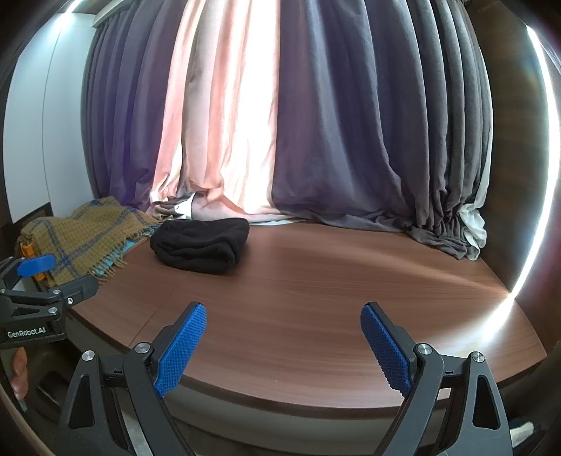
What depth would a depth sensor at the camera report for the spot at <289, 291>?
a) 0.215 m b) 0.458 m
b
What depth would a depth sensor at the camera report for the spot at <326, 255>?
a) 0.122 m b) 0.585 m c) 0.056 m d) 0.267 m
b
Given the spot at <157, 190> and the spot at <382, 379>, return the one closer to the camera.
a) the spot at <382, 379> b) the spot at <157, 190>
a
